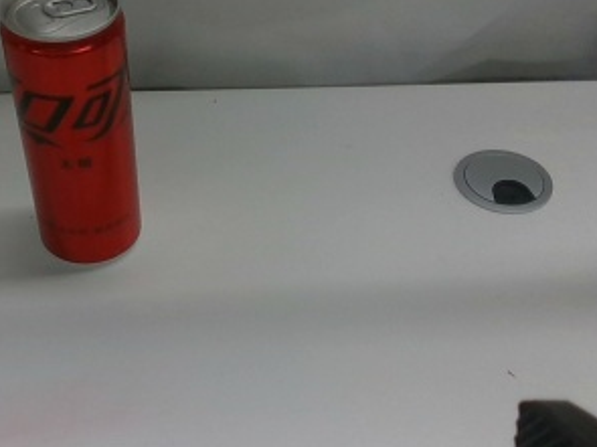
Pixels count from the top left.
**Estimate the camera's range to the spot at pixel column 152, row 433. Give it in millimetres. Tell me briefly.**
Around 413 mm.

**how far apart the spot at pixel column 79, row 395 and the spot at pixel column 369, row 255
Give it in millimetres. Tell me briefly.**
About 180 mm.

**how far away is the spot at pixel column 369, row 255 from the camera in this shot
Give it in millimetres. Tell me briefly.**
Roughly 514 mm from the viewpoint.

